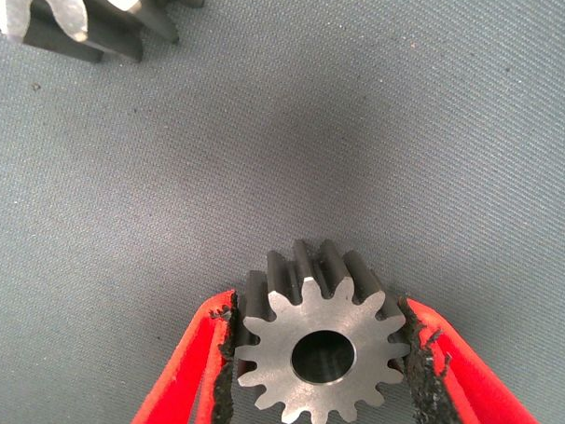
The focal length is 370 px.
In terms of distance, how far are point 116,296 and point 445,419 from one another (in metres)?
0.088

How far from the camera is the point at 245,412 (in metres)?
0.116

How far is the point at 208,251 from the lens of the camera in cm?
10.1

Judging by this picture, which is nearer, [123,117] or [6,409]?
[123,117]

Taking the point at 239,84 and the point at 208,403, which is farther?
the point at 239,84

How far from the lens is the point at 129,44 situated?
3.14 inches

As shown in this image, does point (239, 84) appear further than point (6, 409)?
No

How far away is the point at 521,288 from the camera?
4.39 inches

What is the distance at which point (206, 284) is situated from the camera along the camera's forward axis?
4.10 inches

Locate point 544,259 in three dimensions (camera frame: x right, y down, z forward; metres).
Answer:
(0.080, 0.014, 0.109)

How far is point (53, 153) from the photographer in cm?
9.1

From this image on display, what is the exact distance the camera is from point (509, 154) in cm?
10.0

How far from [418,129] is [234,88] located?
0.049 meters

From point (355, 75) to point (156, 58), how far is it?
0.049 m

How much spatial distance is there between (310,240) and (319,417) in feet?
0.146

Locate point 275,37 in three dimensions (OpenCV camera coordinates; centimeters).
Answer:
(-0.2, -4.2, 8.8)

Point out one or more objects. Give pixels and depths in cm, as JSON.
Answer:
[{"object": "larger gear", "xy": [81, 31], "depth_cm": 6.4}, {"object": "smaller gear", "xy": [322, 359], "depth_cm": 8.6}]

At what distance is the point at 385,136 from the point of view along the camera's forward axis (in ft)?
0.316
